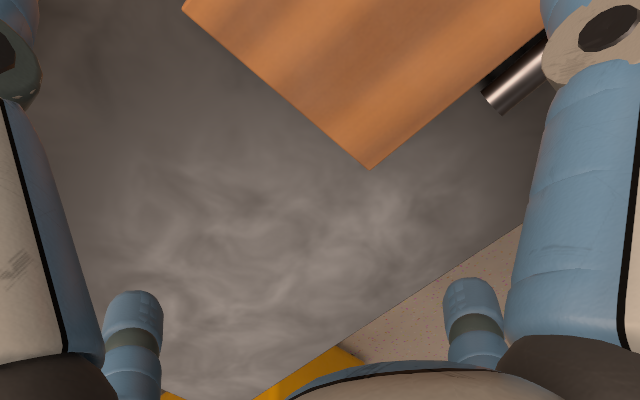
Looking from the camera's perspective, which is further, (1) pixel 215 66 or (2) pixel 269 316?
(2) pixel 269 316

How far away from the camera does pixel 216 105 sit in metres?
0.323

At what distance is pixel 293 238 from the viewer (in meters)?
0.397

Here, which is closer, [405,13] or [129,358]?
[129,358]

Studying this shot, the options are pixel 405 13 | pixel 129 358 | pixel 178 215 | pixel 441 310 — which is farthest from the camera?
pixel 441 310

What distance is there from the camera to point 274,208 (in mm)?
377

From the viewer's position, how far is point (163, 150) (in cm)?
34.1

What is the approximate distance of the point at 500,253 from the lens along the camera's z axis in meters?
1.519

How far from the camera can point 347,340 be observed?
1.742m

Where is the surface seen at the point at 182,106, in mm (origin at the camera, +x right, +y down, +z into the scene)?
(-91, -62, 322)

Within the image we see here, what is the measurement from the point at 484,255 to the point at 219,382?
3.877 ft

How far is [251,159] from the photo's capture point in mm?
349

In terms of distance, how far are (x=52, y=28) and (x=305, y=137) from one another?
16.7cm

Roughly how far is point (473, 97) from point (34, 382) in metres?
0.322

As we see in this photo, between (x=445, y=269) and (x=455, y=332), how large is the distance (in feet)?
0.864

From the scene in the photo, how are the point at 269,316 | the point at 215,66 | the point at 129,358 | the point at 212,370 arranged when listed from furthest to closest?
the point at 212,370
the point at 269,316
the point at 215,66
the point at 129,358

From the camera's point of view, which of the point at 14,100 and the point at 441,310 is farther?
the point at 441,310

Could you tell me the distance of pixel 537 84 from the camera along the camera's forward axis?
0.303 metres

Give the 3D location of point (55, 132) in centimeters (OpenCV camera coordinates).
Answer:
(-17.8, -4.5, 32.8)

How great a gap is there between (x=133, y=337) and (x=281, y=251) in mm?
241

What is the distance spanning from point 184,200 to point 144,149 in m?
0.050

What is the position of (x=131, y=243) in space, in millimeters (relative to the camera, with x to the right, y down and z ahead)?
(-151, 35, 391)

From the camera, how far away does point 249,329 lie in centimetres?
46.3
